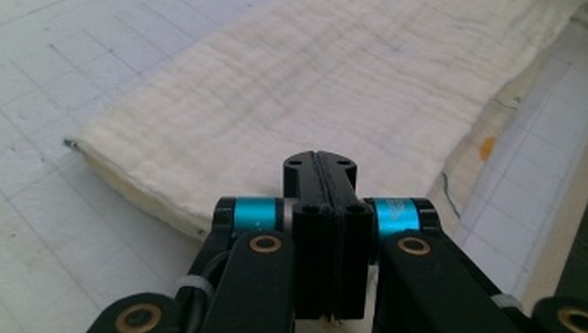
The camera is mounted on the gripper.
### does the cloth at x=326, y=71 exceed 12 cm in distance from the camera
yep

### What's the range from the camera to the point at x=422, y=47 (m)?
0.235 m

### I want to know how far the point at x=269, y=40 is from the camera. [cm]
21.8 cm

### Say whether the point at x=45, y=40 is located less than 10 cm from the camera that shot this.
nope

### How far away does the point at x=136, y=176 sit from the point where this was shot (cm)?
15.1 cm

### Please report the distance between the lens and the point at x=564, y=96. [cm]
22.6 cm

